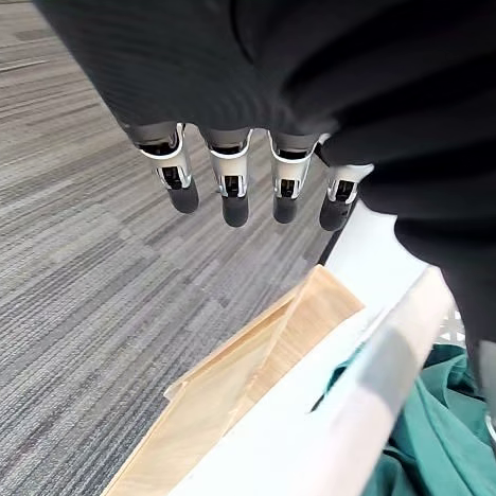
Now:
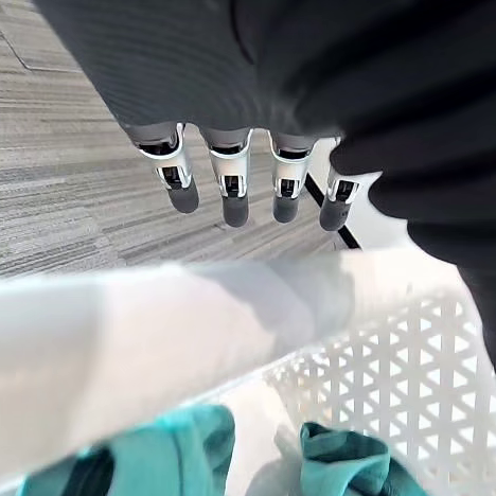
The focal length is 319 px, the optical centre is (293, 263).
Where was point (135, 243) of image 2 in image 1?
[154, 227]
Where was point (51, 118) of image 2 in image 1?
[35, 120]
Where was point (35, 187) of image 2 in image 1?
[49, 194]
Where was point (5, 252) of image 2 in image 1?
[49, 263]
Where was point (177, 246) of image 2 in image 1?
[191, 222]
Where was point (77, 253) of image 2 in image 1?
[109, 249]
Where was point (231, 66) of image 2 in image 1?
on the gripper
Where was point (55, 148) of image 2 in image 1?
[51, 152]
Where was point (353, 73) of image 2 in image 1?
on the gripper
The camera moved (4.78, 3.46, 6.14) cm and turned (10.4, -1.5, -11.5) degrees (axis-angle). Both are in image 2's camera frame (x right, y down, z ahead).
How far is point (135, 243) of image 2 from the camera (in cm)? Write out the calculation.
In image 1: (154, 227)
Lens distortion: small
Corrected for the turn = (154, 227) rotated by (-10.4, 1.5, 11.5) degrees = (169, 259)
Parallax in x = 169 - 135 = 34 px
Pixels from centre = 169 - 293 = -124 px
Depth = (focal length * move right - pixels from centre * move ahead) / parallax = (319 * 4.78 - (-124) * 6.14) / 34 = (1524.82 - (-761.36)) / 34 = 2286.18 / 34 = 67.2 cm
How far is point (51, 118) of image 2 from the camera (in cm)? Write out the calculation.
In image 1: (35, 120)
Lens distortion: small
Corrected for the turn = (35, 120) rotated by (-10.4, 1.5, 11.5) degrees = (91, 144)
Parallax in x = 91 - 51 = 40 px
Pixels from centre = 91 - 293 = -202 px
Depth = (focal length * move right - pixels from centre * move ahead) / parallax = (319 * 4.78 - (-202) * 6.14) / 40 = (1524.82 - (-1240.28)) / 40 = 2765.1 / 40 = 69.1 cm
